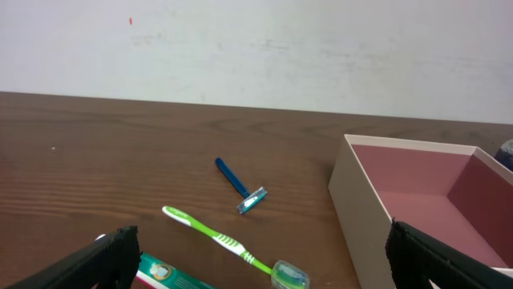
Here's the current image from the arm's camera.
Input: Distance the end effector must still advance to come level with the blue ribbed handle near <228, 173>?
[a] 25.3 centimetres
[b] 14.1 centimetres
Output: [a] 25.3 centimetres
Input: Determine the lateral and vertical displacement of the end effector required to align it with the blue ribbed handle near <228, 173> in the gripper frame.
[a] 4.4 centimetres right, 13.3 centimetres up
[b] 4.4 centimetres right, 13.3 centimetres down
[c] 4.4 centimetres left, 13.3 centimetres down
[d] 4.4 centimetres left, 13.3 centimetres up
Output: [c] 4.4 centimetres left, 13.3 centimetres down
